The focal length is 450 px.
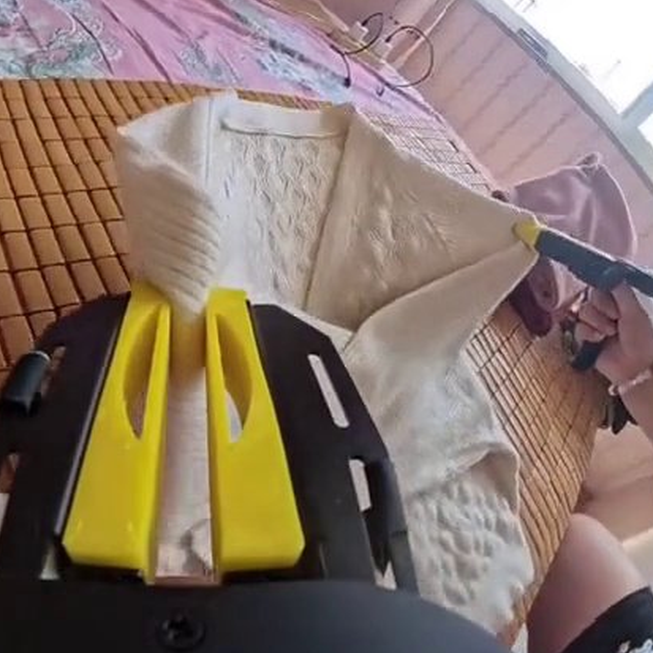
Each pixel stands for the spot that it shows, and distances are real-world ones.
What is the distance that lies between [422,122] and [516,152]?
75.6 centimetres

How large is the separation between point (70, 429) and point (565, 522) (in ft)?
2.474

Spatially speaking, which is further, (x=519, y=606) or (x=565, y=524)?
(x=565, y=524)

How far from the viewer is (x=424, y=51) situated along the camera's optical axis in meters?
1.761

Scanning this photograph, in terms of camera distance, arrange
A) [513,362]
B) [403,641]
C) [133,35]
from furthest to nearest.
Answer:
[513,362], [133,35], [403,641]

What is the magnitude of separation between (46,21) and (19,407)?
71.1cm

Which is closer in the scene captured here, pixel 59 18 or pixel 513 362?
pixel 59 18

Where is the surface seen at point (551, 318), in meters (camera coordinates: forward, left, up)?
(0.819, -0.430, 0.007)

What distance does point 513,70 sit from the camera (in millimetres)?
1645

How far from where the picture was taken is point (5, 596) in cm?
4.2

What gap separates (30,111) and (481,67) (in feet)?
6.146

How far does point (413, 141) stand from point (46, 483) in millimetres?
1129

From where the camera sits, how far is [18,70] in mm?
394

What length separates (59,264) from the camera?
31.9 centimetres

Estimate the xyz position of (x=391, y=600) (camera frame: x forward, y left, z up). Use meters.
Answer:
(0.058, -0.011, -0.038)

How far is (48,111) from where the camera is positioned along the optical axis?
0.389 m

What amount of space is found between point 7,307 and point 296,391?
0.946 feet

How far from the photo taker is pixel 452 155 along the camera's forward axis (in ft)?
3.903

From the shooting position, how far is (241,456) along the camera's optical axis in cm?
7.7

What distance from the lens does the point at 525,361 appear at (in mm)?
773

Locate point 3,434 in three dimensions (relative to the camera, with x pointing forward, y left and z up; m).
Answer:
(0.065, 0.056, -0.021)

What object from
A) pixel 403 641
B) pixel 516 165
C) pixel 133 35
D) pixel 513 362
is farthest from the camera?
pixel 516 165

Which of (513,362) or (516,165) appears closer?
(513,362)
